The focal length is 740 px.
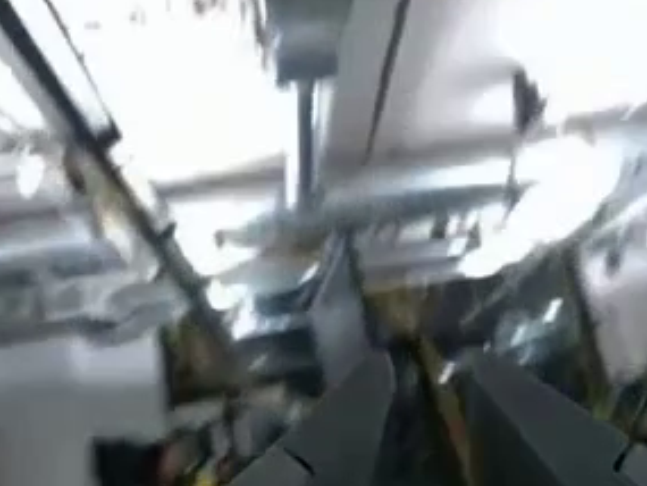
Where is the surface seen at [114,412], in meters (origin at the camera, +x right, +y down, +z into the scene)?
(-1.413, 1.152, 5.084)

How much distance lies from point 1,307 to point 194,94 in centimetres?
262.7

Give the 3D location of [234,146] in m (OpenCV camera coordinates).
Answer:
(-0.437, -0.483, 3.735)

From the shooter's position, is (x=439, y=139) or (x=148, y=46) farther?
(x=439, y=139)

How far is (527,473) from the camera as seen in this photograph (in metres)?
0.079

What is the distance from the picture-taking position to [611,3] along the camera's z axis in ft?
10.237

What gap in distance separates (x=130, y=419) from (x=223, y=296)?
1.036m

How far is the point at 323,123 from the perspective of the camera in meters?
3.639

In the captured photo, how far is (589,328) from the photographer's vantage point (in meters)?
5.190

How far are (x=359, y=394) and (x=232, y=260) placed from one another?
488.0 cm

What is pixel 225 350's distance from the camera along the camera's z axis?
5.153 m

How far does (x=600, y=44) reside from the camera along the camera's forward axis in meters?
3.395

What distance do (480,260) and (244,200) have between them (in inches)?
78.41

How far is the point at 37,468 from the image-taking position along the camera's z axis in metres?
4.912

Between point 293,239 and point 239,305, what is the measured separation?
75.5 centimetres

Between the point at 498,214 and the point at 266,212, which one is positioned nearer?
the point at 266,212

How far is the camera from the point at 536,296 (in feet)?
17.517

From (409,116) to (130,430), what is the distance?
9.504 ft

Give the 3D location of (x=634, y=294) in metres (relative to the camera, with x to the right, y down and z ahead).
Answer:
(2.230, 0.366, 5.133)

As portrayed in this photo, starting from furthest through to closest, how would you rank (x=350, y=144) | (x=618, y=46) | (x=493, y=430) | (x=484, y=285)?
(x=484, y=285) → (x=350, y=144) → (x=618, y=46) → (x=493, y=430)

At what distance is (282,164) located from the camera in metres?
3.975

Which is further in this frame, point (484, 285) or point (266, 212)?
point (484, 285)

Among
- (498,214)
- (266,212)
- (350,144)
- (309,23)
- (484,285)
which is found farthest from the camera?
(484,285)
